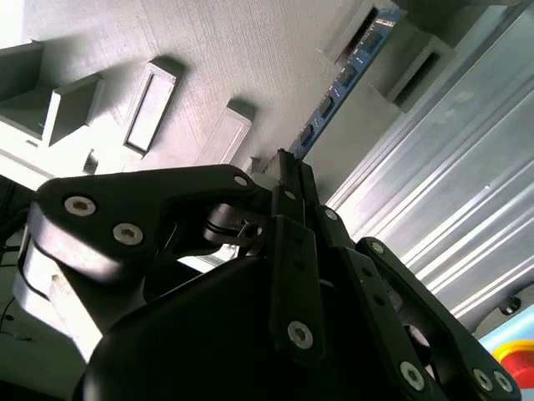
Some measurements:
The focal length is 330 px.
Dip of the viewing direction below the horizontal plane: 58 degrees
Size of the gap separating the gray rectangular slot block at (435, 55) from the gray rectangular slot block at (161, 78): 11 cm
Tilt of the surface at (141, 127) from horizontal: 3 degrees
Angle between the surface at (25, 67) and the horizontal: 86 degrees
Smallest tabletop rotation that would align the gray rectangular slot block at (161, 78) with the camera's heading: 29 degrees
